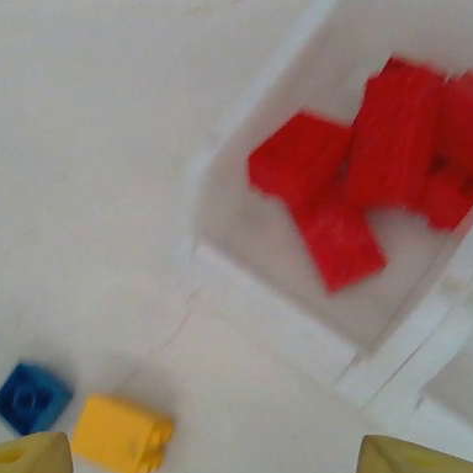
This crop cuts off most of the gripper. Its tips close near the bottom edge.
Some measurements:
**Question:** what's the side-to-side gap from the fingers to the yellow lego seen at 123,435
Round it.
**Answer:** About 4 centimeters to the left.

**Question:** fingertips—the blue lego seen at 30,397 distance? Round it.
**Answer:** About 20 centimeters.

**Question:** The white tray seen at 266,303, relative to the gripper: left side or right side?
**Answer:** Right for the white tray.

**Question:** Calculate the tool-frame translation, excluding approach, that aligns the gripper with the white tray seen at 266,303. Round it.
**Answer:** It's 2 centimeters to the right and 4 centimeters down.

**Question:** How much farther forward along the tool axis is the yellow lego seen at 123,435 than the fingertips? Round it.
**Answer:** Approx. 11 centimeters.

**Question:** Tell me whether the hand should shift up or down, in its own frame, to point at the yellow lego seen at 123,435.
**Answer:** The gripper should go down.

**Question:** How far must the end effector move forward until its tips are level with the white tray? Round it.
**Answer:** Roughly 13 centimeters ahead of the tips.

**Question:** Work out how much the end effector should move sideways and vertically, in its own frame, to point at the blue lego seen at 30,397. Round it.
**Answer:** In the end effector's frame, pointing the fingers straight at the blue lego seen at 30,397 calls for a shift of 10 centimeters to the left and 10 centimeters down.

